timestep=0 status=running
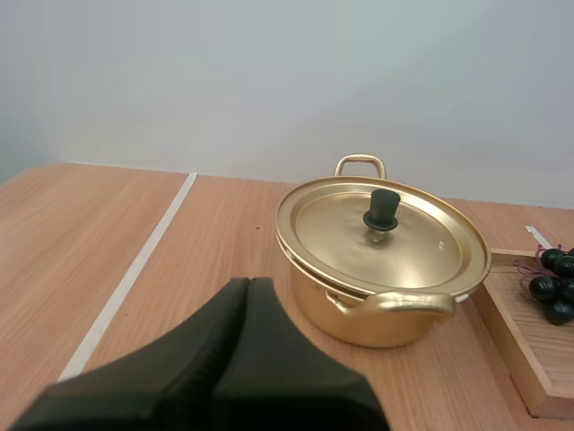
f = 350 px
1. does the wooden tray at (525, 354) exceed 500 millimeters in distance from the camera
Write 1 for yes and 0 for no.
0
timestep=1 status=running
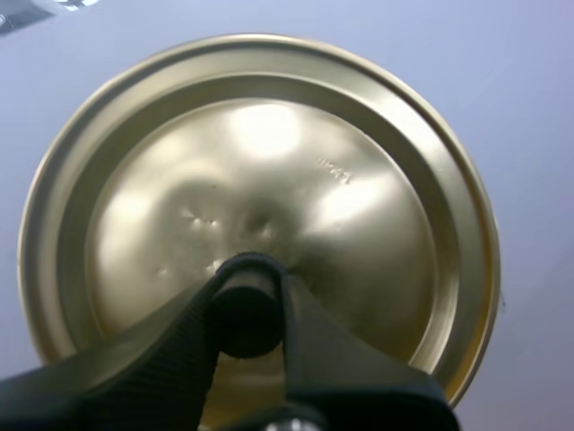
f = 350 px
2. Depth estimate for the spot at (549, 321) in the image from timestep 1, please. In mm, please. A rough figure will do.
466
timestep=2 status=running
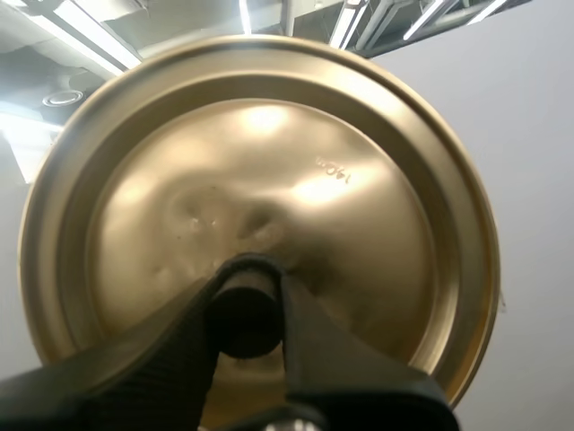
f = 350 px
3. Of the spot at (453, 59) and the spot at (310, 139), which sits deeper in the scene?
spot at (453, 59)
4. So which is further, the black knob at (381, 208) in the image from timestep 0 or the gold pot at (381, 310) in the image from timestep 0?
black knob
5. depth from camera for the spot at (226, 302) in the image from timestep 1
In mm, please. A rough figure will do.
104
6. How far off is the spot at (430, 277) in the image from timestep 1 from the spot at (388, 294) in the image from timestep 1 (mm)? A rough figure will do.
18
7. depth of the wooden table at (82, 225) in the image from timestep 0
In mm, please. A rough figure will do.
371
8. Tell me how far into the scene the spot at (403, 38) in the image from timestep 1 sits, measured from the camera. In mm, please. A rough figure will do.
361
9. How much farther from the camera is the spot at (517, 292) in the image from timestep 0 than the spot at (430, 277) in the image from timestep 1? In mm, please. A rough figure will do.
187
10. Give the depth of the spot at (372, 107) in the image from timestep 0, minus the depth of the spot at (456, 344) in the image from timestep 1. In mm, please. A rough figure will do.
298
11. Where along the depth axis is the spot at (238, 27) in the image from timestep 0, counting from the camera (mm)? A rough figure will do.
392
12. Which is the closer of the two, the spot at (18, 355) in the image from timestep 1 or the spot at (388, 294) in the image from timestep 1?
spot at (388, 294) in the image from timestep 1
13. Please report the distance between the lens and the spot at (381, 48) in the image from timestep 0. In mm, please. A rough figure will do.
398
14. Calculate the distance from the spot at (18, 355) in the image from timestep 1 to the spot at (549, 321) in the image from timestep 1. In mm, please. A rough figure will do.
645
